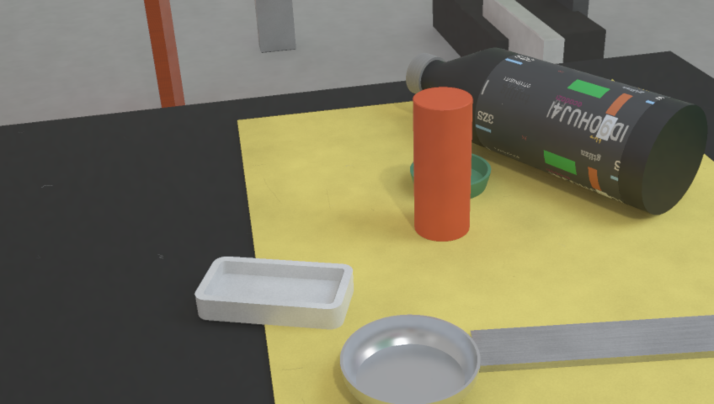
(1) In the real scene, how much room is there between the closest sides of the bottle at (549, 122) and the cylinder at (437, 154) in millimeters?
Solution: 57
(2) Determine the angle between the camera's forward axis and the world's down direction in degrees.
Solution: 61
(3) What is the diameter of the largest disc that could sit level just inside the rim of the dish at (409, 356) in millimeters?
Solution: 58
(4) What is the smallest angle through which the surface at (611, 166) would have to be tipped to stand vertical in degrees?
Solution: 2
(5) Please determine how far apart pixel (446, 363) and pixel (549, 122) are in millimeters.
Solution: 185
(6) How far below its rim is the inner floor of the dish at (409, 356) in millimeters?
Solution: 12
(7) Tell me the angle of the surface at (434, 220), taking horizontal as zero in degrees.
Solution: 90
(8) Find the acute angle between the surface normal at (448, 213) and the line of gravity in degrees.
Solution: 90
